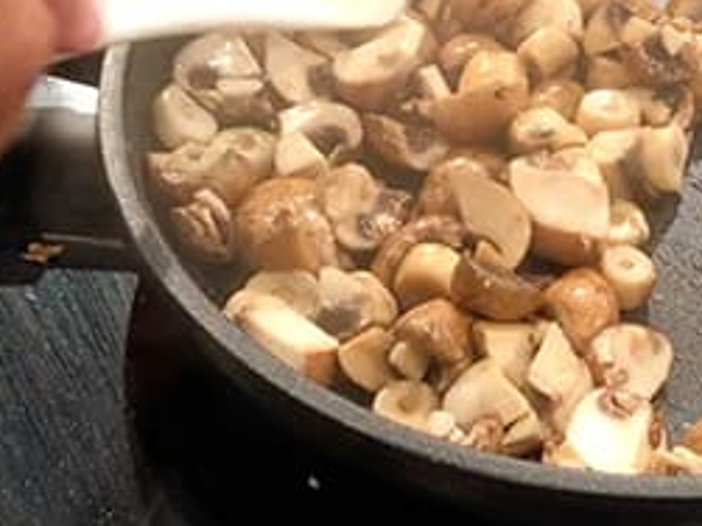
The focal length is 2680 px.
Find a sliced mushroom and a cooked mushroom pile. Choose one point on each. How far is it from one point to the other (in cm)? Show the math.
Sliced mushroom: pixel (213, 166), depth ≈ 70.7 cm
Cooked mushroom pile: pixel (566, 160), depth ≈ 72.3 cm
Offset in the image plane ≈ 9.2 cm
Depth offset = 72.3 - 70.7 = 1.6 cm
Straight-line distance = √(offset in the image plane² + depth offset²) = √(9.2² + 1.6²) = 9.3 cm
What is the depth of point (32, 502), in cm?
65.2
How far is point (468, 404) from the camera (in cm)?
66.5
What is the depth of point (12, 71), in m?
0.561
